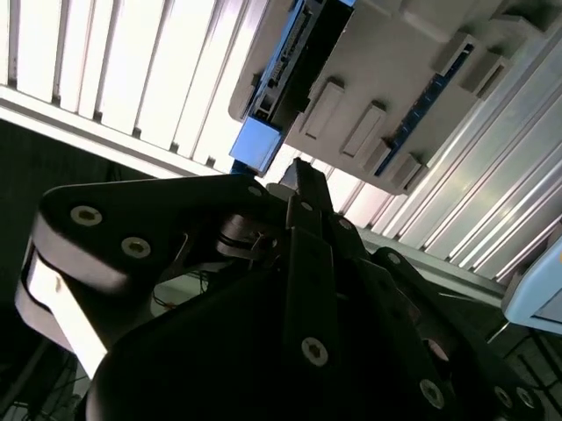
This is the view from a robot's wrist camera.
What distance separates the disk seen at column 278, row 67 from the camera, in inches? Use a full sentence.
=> Measured from the camera, the disk seen at column 278, row 67 is 6.9 in away.
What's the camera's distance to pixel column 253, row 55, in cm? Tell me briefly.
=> The depth of pixel column 253, row 55 is 31.0 cm.
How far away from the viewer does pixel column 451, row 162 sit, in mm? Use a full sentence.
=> In camera coordinates, pixel column 451, row 162 has a depth of 366 mm.
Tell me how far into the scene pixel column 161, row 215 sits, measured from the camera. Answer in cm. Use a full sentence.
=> Looking through the camera, pixel column 161, row 215 is about 8.7 cm away.
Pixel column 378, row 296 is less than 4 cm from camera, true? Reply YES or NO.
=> NO
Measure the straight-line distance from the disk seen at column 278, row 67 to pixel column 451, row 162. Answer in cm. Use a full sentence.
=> The disk seen at column 278, row 67 and pixel column 451, row 162 sit about 26.6 cm from each other.
